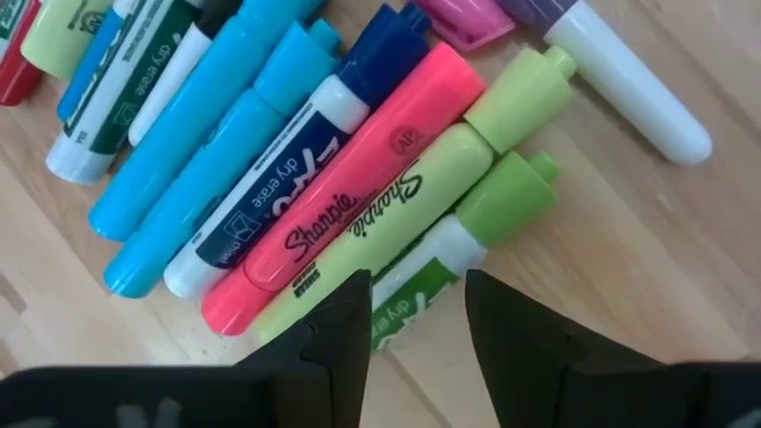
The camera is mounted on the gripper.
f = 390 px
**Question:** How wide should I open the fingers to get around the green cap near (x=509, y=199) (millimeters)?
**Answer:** Just about 17 millimeters.

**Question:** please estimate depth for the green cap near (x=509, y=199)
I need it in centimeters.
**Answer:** I'd say 10.2 centimeters.

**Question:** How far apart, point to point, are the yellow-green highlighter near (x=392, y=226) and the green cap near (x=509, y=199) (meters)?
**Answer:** Roughly 0.032 meters in a straight line.

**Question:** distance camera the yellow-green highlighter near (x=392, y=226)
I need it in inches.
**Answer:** 4.3 inches or so.

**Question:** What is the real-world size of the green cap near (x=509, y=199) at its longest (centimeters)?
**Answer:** Around 2.9 centimeters long.

